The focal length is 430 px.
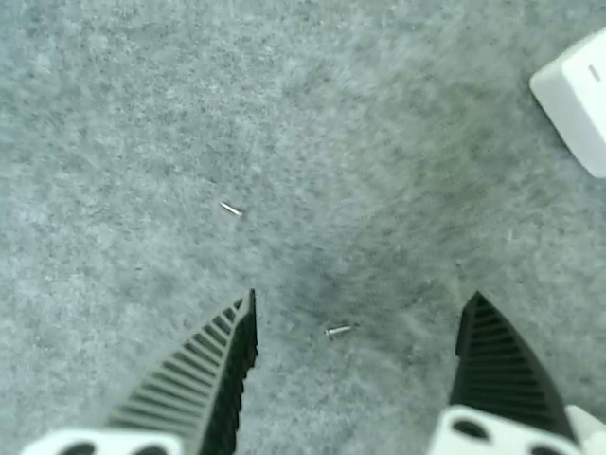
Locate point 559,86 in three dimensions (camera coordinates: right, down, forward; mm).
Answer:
(84, -43, 138)

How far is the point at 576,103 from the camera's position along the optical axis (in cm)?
13.6

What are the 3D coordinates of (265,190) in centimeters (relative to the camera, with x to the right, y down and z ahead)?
(-1.0, -1.1, 14.4)

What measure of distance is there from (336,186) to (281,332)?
52 mm

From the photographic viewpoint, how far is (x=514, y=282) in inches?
5.92

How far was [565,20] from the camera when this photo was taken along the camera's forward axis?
0.151m

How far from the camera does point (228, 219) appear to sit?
14.3 centimetres

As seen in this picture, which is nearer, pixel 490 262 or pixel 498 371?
pixel 498 371

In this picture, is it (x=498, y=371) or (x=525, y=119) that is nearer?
(x=498, y=371)

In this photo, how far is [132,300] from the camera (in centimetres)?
14.1

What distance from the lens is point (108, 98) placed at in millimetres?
140

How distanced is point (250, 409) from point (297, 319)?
0.110ft

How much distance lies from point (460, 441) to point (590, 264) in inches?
4.50

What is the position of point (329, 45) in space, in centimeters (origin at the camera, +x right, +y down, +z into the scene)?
(1.2, -5.9, 14.5)

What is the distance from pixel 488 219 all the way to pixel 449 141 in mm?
30

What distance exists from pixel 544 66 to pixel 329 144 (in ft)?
0.263

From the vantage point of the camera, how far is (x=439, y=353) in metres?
0.149

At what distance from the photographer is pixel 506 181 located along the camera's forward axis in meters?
0.149

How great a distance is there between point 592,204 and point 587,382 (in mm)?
64

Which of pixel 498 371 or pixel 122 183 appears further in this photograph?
pixel 122 183

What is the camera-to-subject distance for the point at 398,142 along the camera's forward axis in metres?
0.146
